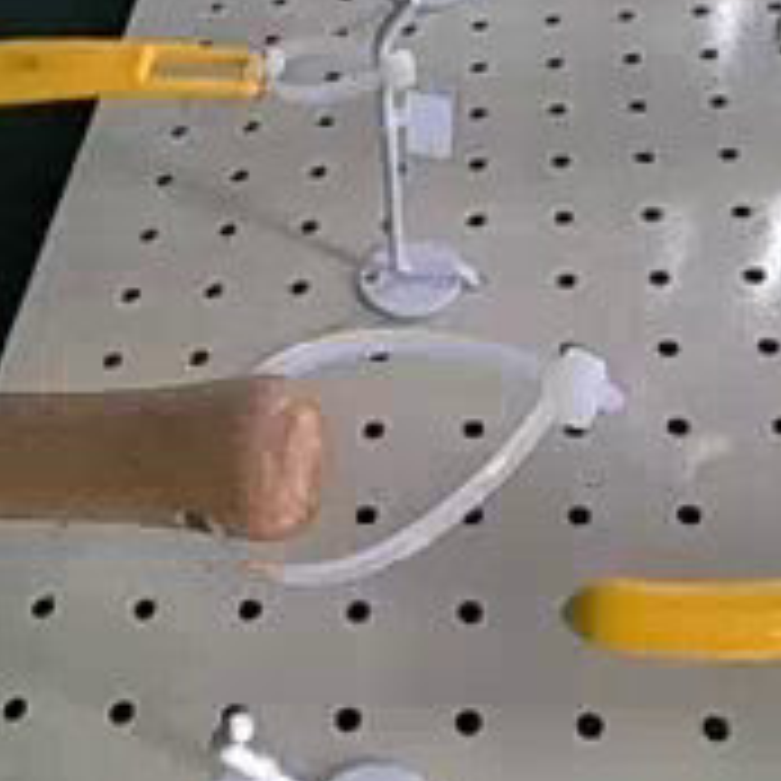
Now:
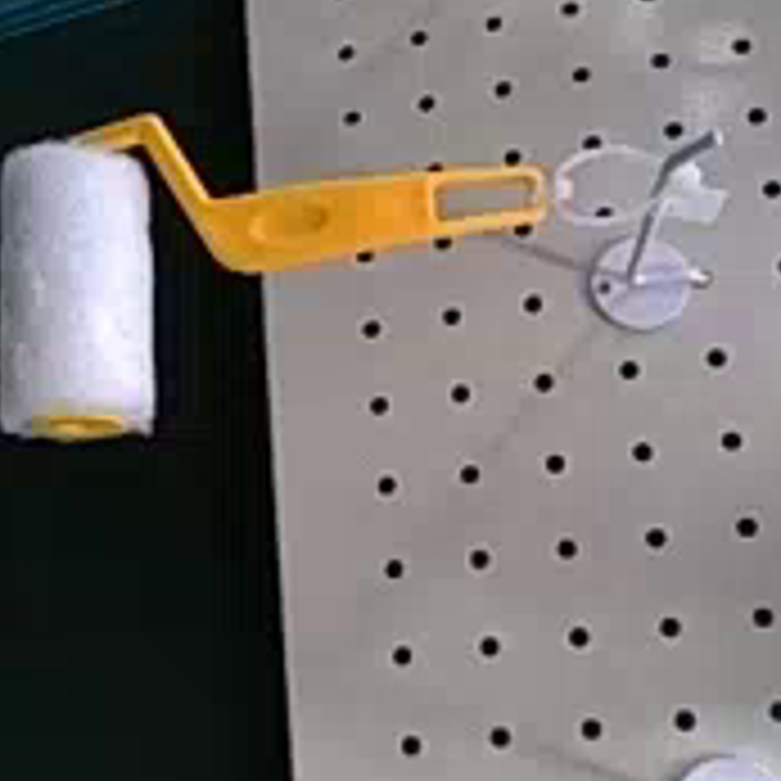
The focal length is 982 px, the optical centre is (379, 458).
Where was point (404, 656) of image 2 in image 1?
[44, 608]
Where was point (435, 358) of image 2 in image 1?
[185, 324]
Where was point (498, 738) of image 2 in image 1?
[120, 712]
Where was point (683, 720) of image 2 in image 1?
[347, 718]
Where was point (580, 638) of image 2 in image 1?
[250, 612]
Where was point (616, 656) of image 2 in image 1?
[287, 637]
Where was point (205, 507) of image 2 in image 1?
out of view
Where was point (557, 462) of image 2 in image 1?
hidden
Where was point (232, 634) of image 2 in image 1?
out of view
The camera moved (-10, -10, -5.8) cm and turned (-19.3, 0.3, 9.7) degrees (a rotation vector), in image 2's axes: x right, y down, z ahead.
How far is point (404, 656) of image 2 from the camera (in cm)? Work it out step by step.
In image 1: (44, 608)
Lens distortion: small
Corrected for the turn = (44, 608) rotated by (19.3, -0.3, -9.7) degrees = (41, 331)
Parallax in x = 41 - 404 = -363 px
Pixels from centre = 41 - 379 = -338 px
Depth = (focal length × move right - pixels from centre × move ahead) / parallax = (982 × (-10) - (-338) × (-5.8)) / (-363) = (-9820 - 1960.4) / (-363) = -11780.4 / (-363) = 32.5 cm
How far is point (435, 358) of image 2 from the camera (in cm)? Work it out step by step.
In image 1: (185, 324)
Lens distortion: small
Corrected for the turn = (185, 324) rotated by (19.3, -0.3, -9.7) degrees = (107, -1)
Parallax in y = -1 - 358 = -359 px
Pixels from centre = -1 - 458 = -459 px
Depth = (focal length × move down - pixels from centre × move ahead) / parallax = (982 × (-10) - (-459) × (-5.8)) / (-359) = (-9820 - 2662.2) / (-359) = -12482.2 / (-359) = 34.8 cm
